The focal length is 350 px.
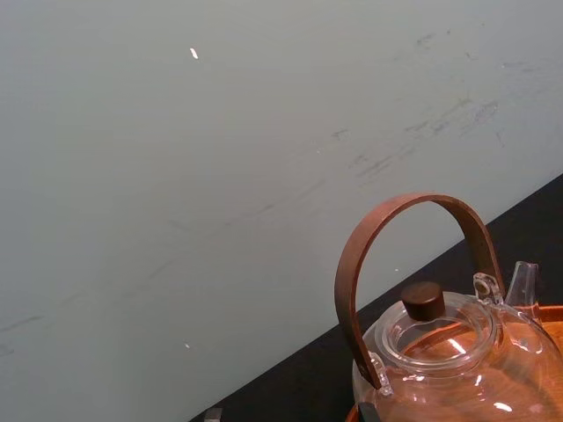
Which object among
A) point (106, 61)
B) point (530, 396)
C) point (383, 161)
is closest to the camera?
point (530, 396)

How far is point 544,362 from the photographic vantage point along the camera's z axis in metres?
0.192

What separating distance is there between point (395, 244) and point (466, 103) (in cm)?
21.0

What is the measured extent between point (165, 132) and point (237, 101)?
0.273 ft

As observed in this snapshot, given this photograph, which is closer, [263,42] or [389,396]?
[389,396]

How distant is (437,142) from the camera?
0.455 m

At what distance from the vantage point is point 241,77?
1.240 ft

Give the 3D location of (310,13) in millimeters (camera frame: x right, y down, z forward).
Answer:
(29, -219, 383)

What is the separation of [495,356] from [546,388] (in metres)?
0.026

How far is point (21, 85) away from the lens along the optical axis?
33.2cm

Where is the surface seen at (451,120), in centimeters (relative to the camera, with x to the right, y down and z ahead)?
(22.0, -12.0, 45.7)

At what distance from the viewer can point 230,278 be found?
0.416 meters

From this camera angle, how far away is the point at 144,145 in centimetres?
36.7

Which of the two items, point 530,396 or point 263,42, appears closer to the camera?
point 530,396

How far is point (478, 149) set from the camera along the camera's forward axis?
1.548 feet

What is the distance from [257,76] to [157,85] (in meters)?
0.106

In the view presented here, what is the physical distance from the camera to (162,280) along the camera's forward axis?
396mm

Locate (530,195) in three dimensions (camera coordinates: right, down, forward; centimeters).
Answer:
(35.5, -2.2, 49.9)

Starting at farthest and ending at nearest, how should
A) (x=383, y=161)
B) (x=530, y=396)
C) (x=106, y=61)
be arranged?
1. (x=383, y=161)
2. (x=106, y=61)
3. (x=530, y=396)

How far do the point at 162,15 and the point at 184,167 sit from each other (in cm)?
15.4

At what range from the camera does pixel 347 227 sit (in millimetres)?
441

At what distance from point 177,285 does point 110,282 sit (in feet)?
0.234
